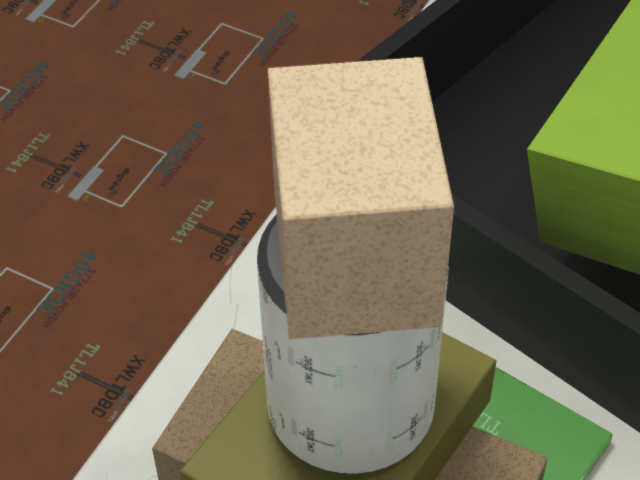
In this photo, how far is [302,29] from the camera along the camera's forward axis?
199.4cm

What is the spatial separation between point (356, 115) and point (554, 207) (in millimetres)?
278

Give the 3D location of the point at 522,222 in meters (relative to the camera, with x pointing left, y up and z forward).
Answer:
(-0.122, 0.011, 0.803)

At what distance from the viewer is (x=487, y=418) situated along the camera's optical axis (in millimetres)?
706

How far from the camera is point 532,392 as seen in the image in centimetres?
71.7

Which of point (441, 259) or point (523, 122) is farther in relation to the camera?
point (523, 122)

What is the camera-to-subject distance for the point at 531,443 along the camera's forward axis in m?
0.70

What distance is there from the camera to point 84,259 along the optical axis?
1715mm

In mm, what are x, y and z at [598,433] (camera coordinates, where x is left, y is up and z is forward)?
(-146, -101, 700)

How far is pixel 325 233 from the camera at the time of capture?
0.44 meters

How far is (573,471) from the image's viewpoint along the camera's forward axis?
0.69m

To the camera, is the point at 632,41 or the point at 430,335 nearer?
the point at 430,335

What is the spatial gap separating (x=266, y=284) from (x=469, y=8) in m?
0.39

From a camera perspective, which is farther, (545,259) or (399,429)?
(545,259)

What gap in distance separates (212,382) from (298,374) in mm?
132

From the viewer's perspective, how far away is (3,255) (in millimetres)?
1720

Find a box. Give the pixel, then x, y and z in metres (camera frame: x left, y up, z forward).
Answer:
[359,197], at (-0.013, 0.014, 0.438)
